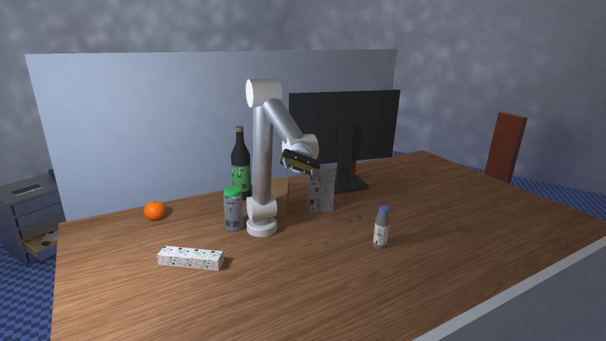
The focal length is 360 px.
Quick one: depth of the monitor at (347,128) (m)? Answer in JSON.
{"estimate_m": 1.53}
Quick one: depth of the bottle at (381,228) (m)? Answer in JSON.
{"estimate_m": 1.16}
Quick one: depth of the point at (370,86) (m)? Answer in JSON.
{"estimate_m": 2.20}
Quick one: depth of the box at (321,191) (m)? Answer in JSON.
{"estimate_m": 1.38}
Quick one: depth of the point at (229,194) (m)? Answer in JSON.
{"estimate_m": 1.21}
